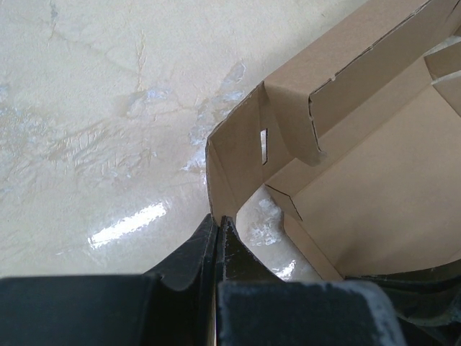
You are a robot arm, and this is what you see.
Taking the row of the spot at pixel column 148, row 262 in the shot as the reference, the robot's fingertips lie above it.
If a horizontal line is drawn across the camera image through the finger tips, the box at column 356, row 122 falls above it.
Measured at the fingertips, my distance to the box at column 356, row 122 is 170 millimeters.
